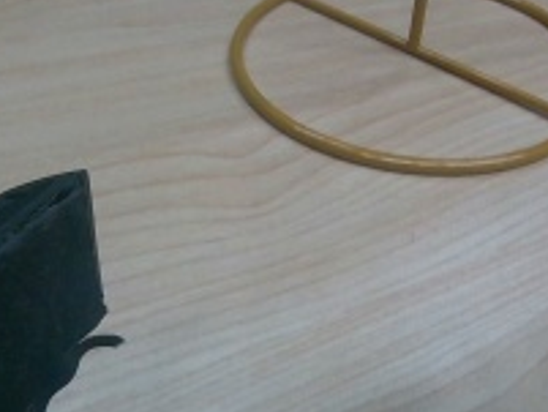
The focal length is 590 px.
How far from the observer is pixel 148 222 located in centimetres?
18.8

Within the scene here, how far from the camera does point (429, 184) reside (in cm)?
19.8

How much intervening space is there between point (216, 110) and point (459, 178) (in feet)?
0.311

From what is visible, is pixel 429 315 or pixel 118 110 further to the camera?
pixel 118 110

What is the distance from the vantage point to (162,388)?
149 mm

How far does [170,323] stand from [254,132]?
0.278 ft

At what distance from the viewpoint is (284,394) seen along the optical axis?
146 mm

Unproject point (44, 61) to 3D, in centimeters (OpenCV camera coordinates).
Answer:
(-9.6, -6.2, 25.6)

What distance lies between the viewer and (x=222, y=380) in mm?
150

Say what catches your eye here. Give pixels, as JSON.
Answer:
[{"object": "wire stand", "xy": [418, 77]}]

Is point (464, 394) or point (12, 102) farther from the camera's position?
point (12, 102)

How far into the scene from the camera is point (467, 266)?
0.172 m

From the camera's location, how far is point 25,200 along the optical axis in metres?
0.082

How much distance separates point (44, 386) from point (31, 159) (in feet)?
0.483

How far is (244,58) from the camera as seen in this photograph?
0.838 ft

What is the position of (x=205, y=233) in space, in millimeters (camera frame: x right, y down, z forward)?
(-20, 8, 184)

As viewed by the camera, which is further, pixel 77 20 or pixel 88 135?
pixel 77 20

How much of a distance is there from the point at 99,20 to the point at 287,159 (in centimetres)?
13.4
